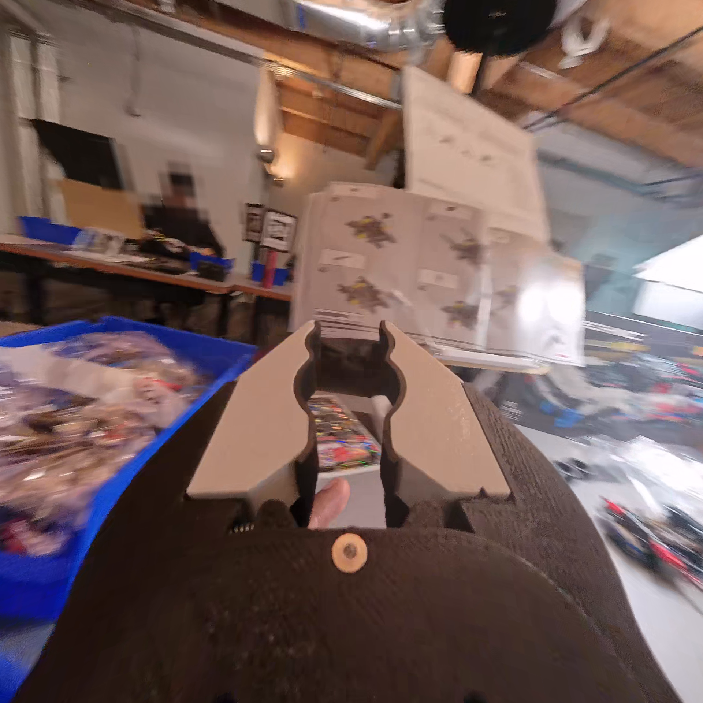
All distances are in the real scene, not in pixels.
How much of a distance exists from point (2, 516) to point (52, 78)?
218.14 inches

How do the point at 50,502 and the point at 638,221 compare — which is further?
the point at 638,221

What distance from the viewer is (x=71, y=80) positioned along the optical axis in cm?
342.4

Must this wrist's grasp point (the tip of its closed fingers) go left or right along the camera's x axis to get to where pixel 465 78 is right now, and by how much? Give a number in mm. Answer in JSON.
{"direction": "right", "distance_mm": 969}

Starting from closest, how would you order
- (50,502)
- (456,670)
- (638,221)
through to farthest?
(456,670) < (50,502) < (638,221)

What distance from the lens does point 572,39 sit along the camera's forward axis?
244.1 centimetres

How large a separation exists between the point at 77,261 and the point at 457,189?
1705 millimetres

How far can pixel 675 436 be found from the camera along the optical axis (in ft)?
1.885

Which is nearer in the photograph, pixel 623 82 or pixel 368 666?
pixel 368 666

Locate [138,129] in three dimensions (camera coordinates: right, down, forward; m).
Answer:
(-2.640, -2.749, 3.657)

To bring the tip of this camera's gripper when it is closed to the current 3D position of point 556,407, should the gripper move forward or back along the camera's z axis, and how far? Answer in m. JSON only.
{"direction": "forward", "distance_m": 0.450}

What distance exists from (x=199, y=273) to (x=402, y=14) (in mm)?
2481

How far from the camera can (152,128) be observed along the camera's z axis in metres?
3.673

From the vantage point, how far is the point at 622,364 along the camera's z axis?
55.9 centimetres

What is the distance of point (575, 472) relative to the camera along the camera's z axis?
46.5 cm

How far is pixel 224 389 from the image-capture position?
0.298 feet

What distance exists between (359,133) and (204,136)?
246.9 centimetres

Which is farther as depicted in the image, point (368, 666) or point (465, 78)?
point (465, 78)

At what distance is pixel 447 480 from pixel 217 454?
0.178 ft

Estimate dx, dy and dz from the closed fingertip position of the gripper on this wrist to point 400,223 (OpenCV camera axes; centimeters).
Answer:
(6.3, -15.2, 23.0)

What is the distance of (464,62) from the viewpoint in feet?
8.127

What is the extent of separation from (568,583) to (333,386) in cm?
11.2

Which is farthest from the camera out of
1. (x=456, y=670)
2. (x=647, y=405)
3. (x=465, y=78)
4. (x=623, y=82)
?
(x=623, y=82)

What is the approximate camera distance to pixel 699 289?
1.867 ft

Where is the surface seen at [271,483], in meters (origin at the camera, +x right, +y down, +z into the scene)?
(-0.018, 0.029, 0.065)

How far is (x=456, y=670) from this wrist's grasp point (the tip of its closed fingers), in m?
0.128

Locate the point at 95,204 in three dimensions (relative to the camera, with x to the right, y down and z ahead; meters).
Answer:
(-1.251, -0.717, 1.439)
